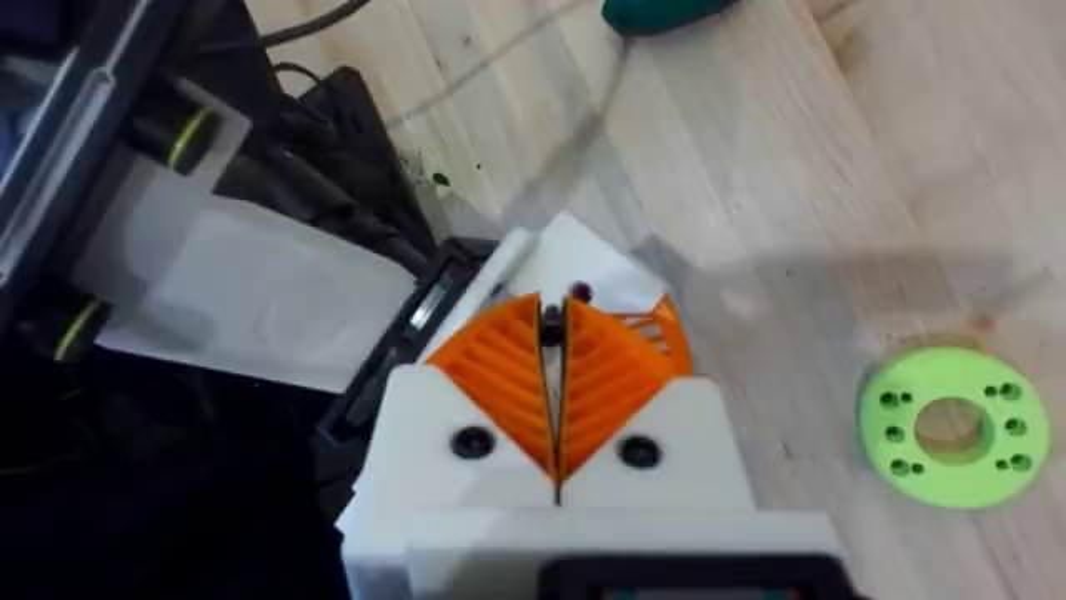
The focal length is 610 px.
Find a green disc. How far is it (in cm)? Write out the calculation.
Pixel: (968, 477)
Opposite edges: (953, 347), (953, 507)
Apparent size = 507 - 347 = 160 px
Physical size: about 8.9 cm
Depth = focal length * physical size / apparent size = 610 * 8.9 / 160 = 33.9 cm
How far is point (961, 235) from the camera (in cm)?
34.6
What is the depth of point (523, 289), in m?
0.238
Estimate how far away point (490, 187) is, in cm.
43.8
